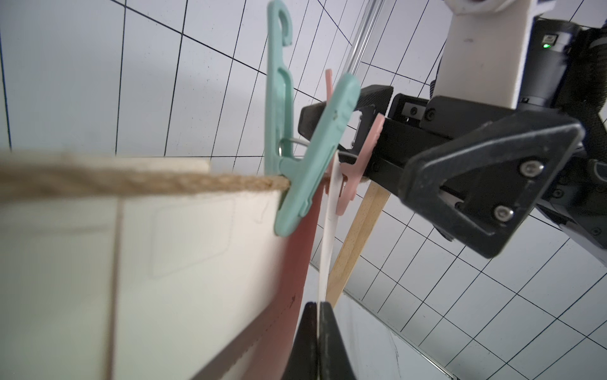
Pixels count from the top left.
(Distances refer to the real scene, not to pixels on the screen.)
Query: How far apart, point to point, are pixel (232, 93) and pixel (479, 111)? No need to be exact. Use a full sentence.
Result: In the real scene, pixel (232, 93) and pixel (479, 111) are separated by 0.35 m, point to point.
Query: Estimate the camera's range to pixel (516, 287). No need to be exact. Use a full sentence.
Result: Pixel (516, 287) lies at roughly 0.49 m from the camera.
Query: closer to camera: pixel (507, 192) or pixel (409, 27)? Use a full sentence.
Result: Of pixel (409, 27) and pixel (507, 192), the one nearer the lens is pixel (507, 192).
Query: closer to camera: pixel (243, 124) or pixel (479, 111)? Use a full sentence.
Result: Of pixel (243, 124) and pixel (479, 111), the lower depth value goes to pixel (479, 111).
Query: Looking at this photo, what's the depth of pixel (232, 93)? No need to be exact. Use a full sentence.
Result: Measured from the camera, pixel (232, 93) is 0.36 m away.
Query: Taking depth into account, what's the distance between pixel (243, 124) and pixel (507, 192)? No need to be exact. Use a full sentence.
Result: The 3D distance between pixel (243, 124) and pixel (507, 192) comes to 0.40 m.
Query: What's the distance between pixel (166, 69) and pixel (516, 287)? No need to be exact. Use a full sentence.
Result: The straight-line distance between pixel (166, 69) and pixel (516, 287) is 0.78 m.
